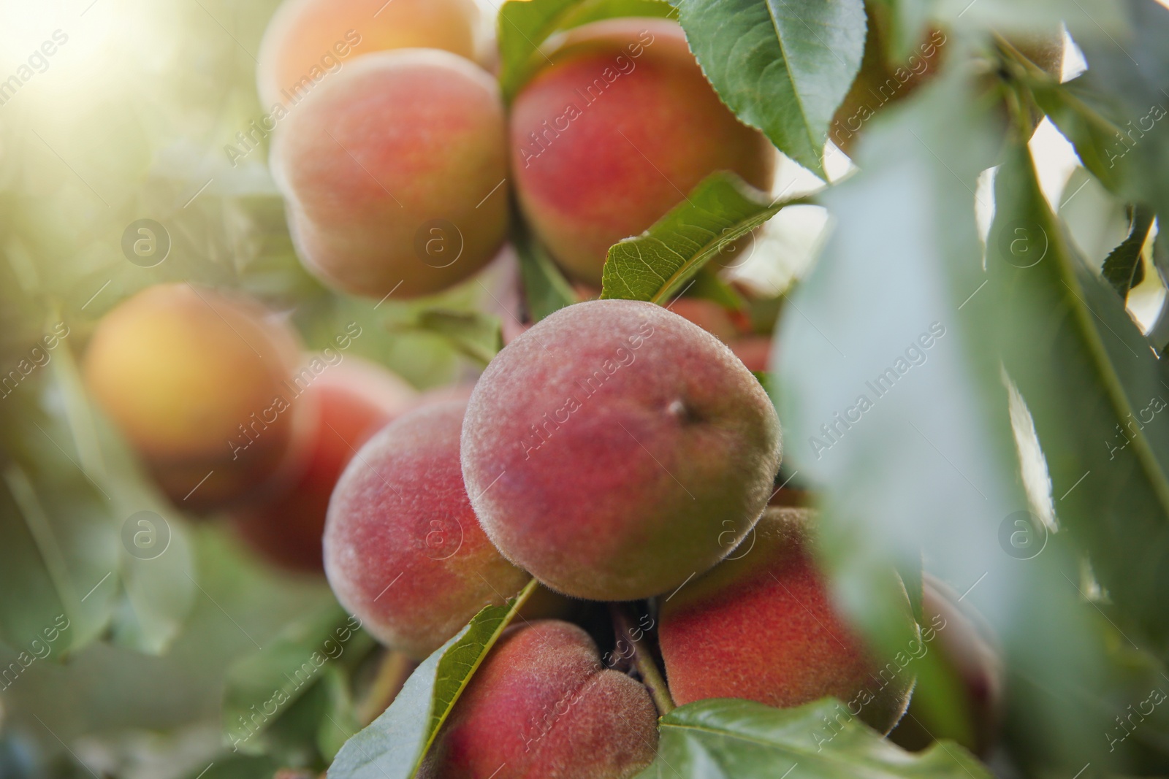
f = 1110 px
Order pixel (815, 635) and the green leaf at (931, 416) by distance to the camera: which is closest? That would be the green leaf at (931, 416).
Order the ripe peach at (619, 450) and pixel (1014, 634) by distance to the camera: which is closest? That would be pixel (1014, 634).
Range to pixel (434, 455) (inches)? Estimated at 12 in.
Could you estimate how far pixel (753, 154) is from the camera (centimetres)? I'd say 33 cm.
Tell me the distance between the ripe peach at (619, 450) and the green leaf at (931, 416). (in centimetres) Around 7 cm, point to point.
